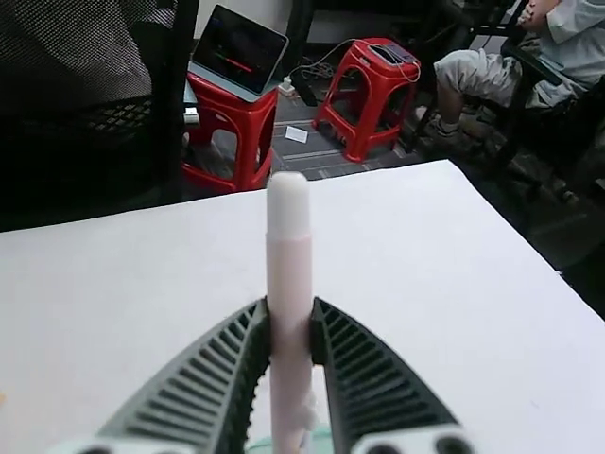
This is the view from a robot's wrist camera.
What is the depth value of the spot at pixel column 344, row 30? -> Roughly 2643 millimetres from the viewpoint.
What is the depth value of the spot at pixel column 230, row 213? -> Roughly 571 millimetres from the viewpoint.
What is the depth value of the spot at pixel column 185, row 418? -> Roughly 82 millimetres from the viewpoint.
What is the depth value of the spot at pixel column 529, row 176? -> Roughly 2397 millimetres from the viewpoint.
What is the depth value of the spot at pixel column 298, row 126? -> Roughly 2336 millimetres from the viewpoint.
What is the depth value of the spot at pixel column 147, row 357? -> Roughly 411 millimetres from the viewpoint.
